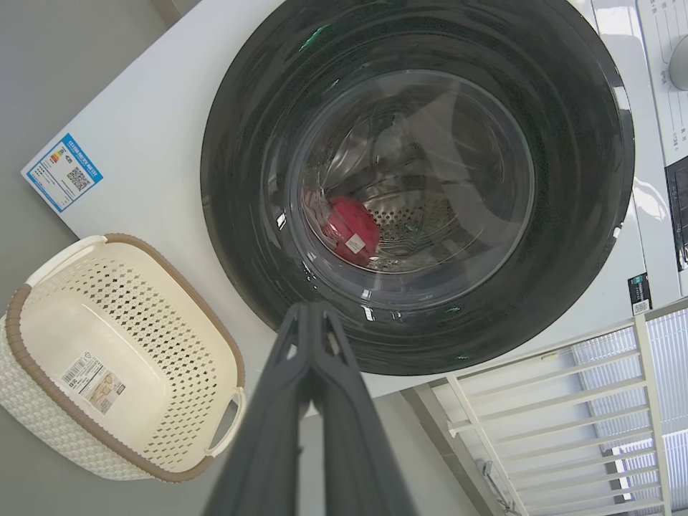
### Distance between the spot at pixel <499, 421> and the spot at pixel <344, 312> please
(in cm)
Approx. 133.3 centimetres.

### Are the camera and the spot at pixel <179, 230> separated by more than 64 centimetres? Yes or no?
No.

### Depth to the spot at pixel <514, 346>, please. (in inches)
Approx. 17.7 inches.

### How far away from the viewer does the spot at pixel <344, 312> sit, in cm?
Approx. 46.2 centimetres.

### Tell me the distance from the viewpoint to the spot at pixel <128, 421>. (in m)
Approx. 0.438 metres.

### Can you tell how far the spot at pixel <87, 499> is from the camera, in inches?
Approx. 14.4 inches.

